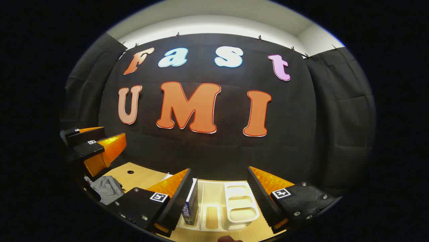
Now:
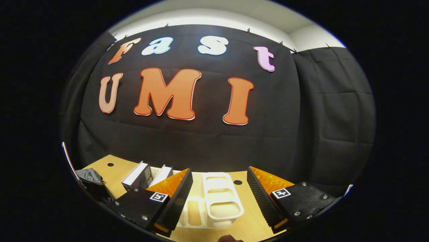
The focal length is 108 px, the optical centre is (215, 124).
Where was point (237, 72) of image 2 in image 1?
[255, 85]
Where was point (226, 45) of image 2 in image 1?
[241, 56]
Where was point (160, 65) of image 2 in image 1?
[179, 78]
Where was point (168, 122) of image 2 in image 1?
[191, 135]
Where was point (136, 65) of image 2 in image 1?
[154, 77]
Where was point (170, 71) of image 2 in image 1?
[190, 85]
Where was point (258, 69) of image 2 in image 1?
[275, 80]
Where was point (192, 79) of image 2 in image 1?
[213, 94]
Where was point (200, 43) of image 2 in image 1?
[216, 55]
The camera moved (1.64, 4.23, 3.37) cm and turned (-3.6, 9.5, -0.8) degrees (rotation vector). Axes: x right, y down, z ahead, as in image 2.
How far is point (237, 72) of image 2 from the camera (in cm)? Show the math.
Same point in image 1: (255, 85)
Lens distortion: too large to triangulate
Estimated depth ≈ 56.1 cm
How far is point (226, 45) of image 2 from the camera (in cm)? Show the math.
Same point in image 1: (241, 56)
Lens distortion: too large to triangulate
Estimated depth ≈ 52.9 cm
